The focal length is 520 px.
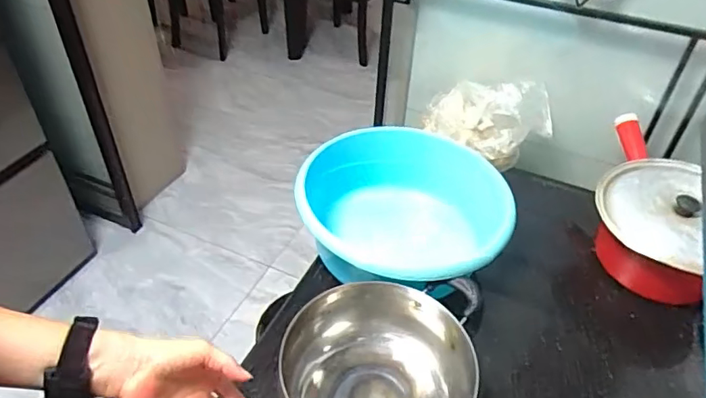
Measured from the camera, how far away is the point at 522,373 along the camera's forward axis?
687 millimetres

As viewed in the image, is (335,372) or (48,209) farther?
(48,209)

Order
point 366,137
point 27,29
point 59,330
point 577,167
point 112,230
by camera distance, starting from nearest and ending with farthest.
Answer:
point 59,330 → point 366,137 → point 577,167 → point 27,29 → point 112,230

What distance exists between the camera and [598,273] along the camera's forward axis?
817 millimetres

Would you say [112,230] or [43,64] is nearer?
[43,64]

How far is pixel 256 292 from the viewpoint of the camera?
1687 mm

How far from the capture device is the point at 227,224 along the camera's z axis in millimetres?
1931

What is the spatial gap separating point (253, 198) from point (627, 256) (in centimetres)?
146.6

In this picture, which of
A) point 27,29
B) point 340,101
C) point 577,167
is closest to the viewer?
point 577,167

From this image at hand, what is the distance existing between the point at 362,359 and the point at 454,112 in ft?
1.398

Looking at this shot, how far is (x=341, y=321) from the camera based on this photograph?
0.666m

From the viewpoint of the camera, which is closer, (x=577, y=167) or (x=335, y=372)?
(x=335, y=372)

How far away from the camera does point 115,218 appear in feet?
6.193

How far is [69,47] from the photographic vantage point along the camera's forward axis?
139.9 centimetres

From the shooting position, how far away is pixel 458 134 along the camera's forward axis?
0.868 metres

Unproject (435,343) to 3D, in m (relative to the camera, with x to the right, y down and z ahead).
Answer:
(0.105, 0.184, 0.665)

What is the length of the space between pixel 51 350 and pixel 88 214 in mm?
1618

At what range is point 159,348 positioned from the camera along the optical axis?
1.623 feet

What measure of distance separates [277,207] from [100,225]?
658 mm

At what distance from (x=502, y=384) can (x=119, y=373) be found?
1.512 ft

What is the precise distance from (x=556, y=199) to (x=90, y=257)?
1.507 meters

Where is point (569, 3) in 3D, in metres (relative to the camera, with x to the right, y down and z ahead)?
(0.348, -0.314, 0.840)

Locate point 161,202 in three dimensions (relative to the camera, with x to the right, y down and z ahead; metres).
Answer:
(-0.757, 0.012, 2.058)
